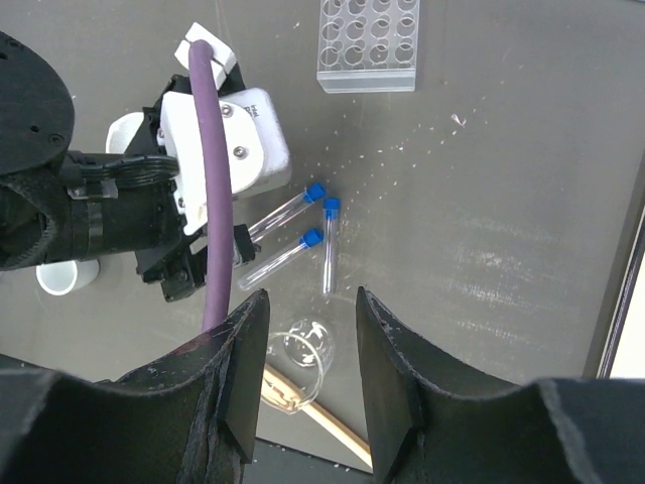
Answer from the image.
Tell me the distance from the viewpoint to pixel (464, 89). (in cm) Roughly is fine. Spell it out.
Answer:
Thirty-two centimetres
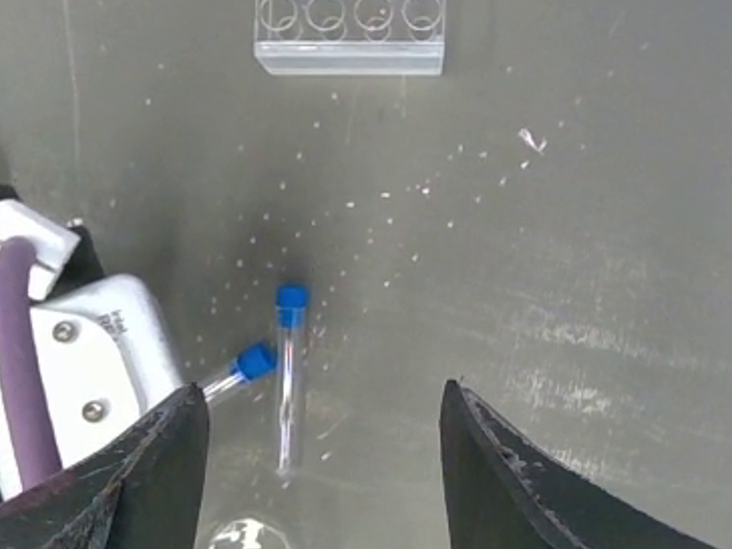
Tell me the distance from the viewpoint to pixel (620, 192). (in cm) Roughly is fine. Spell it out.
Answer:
Thirty-four centimetres
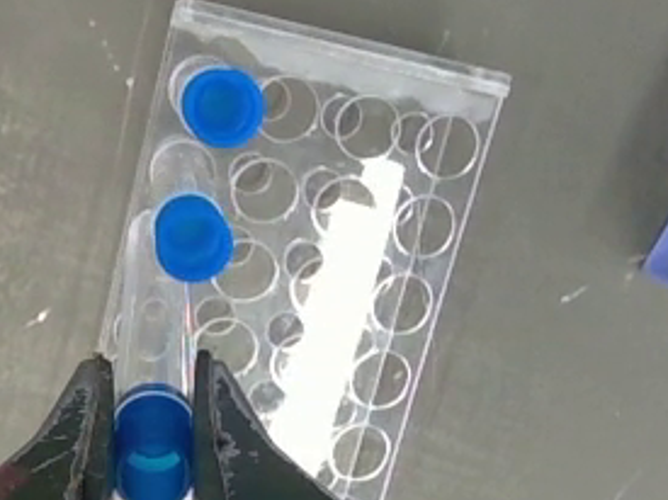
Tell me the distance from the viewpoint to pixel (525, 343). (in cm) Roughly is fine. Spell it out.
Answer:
Twenty-seven centimetres
